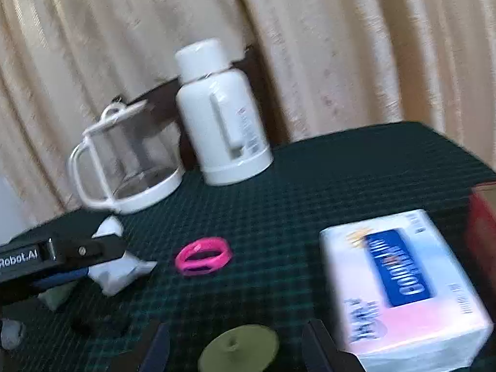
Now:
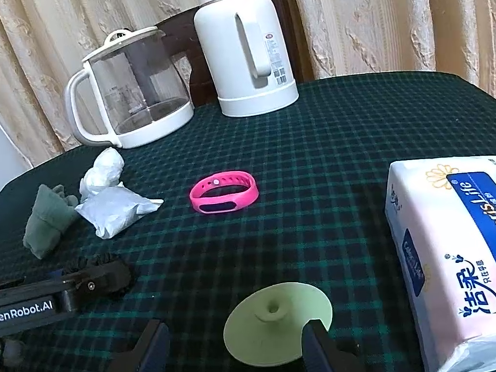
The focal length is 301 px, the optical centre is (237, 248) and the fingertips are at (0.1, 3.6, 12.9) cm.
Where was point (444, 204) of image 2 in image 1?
[355, 260]
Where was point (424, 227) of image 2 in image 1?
[336, 280]
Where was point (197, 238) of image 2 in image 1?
[182, 294]
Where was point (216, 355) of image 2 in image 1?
out of view
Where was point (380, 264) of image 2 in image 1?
[317, 307]
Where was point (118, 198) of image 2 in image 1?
[119, 260]
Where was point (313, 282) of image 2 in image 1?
[267, 323]
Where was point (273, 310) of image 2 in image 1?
[233, 343]
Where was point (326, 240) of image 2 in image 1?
[279, 291]
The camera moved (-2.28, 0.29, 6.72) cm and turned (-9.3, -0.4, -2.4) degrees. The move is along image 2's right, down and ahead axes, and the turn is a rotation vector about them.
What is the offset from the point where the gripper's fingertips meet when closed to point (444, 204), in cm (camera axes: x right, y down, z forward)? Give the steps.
In image 1: (355, 260)
Lens distortion: too large to triangulate
Depth: about 12.4 cm
Right of the camera: about 10.4 cm
Down from the camera: about -2.2 cm
From the fingertips = (right, down, depth) - fingertips = (10.4, -2.2, 12.4) - (0.1, 3.6, 12.9) = (10.3, -5.8, -0.5) cm
Is that point where the fingertips would close? no
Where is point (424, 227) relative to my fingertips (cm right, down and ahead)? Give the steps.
In image 1: (336, 280)
Lens distortion: too large to triangulate
Depth: about 12.4 cm
Right of the camera: about 9.0 cm
Down from the camera: about -1.0 cm
From the fingertips = (right, down, depth) - fingertips = (9.0, -1.0, 12.4) - (0.1, 3.6, 12.9) = (8.9, -4.6, -0.5) cm
Is that point where the fingertips would close? no
